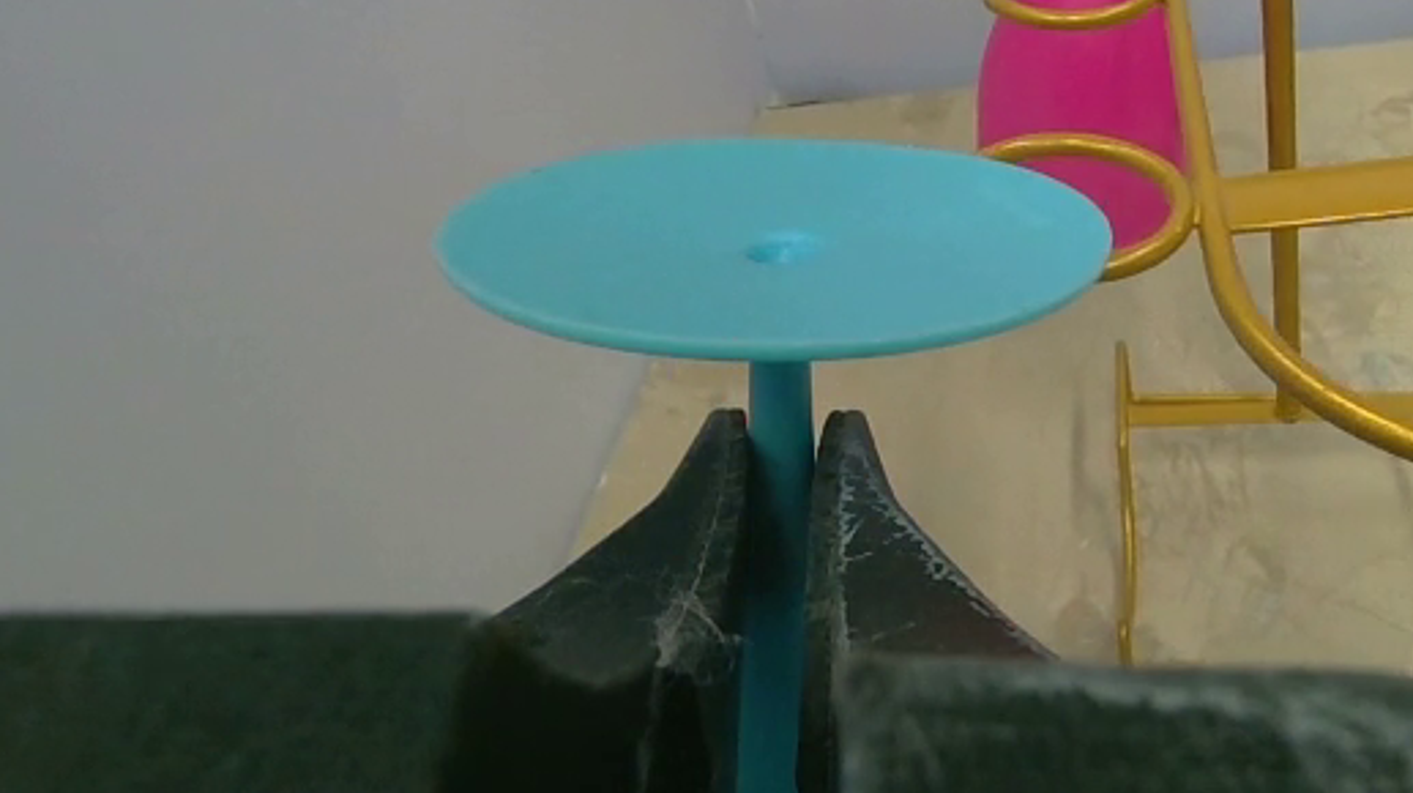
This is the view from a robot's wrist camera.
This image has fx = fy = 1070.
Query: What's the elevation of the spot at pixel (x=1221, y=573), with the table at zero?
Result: It's 0.0 centimeters up.
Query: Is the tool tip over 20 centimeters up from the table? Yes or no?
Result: Yes.
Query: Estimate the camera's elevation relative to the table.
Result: It's 42.2 centimeters up.
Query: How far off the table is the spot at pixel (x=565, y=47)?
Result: Its height is 18.9 centimeters.
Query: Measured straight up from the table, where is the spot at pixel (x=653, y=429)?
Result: Its height is 0.0 centimeters.
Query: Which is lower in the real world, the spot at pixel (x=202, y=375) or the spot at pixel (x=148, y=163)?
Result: It's the spot at pixel (x=202, y=375).
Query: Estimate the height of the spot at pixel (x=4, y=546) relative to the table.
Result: It's 23.2 centimeters up.
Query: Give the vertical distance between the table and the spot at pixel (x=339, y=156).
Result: Its height is 24.1 centimeters.
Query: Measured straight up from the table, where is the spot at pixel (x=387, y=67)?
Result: It's 25.4 centimeters up.
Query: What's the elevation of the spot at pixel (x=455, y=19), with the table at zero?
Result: It's 24.8 centimeters up.
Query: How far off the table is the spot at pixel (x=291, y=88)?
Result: Its height is 27.6 centimeters.
